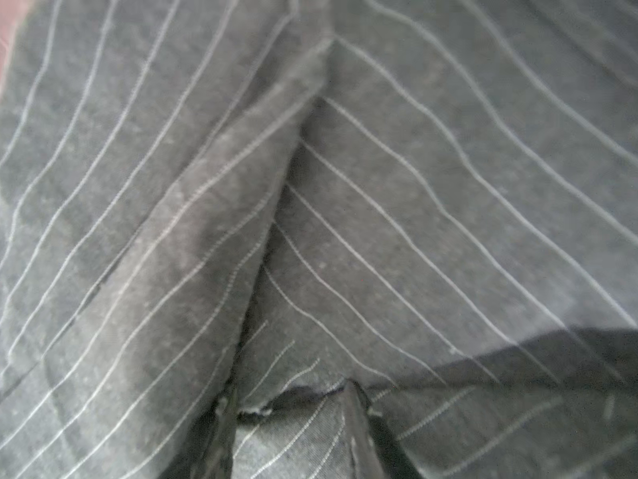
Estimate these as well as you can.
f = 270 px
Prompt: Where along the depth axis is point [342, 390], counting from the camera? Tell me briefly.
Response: In this image, the depth of point [342, 390] is roughly 9.4 cm.

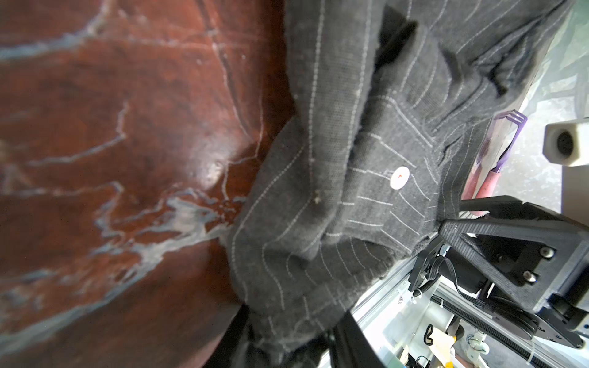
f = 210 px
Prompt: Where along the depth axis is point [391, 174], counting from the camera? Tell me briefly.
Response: In this image, the depth of point [391, 174] is roughly 8.7 cm.

